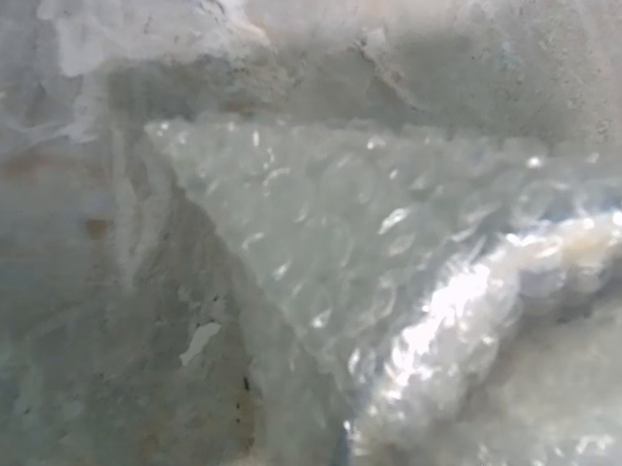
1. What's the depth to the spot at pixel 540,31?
136 mm
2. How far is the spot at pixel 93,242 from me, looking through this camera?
102 mm
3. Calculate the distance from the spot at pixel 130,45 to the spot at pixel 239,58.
24 mm
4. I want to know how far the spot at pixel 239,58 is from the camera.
109 mm
